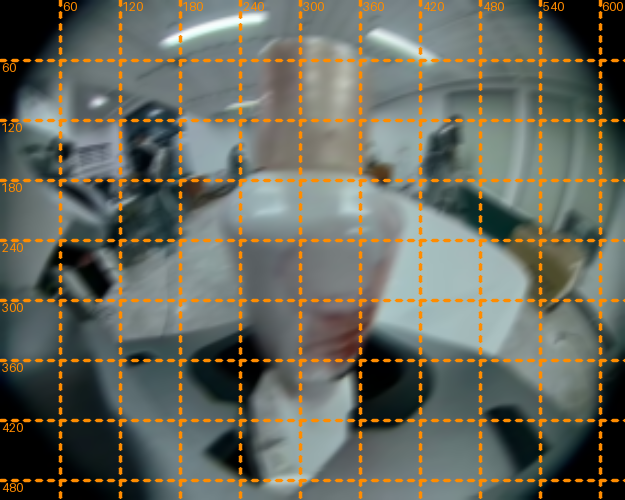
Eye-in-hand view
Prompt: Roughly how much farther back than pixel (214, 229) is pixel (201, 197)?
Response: 4.4 feet

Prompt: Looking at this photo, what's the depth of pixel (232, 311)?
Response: 2.9 feet

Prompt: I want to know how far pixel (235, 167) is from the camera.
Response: 14.8 feet

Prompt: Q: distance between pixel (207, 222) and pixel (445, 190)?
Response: 14.6 feet

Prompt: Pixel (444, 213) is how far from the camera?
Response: 7.2 feet

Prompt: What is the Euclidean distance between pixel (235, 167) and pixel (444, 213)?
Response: 19.9 feet

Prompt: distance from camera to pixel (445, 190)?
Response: 7.1 feet

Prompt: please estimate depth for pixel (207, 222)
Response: 7.5 feet

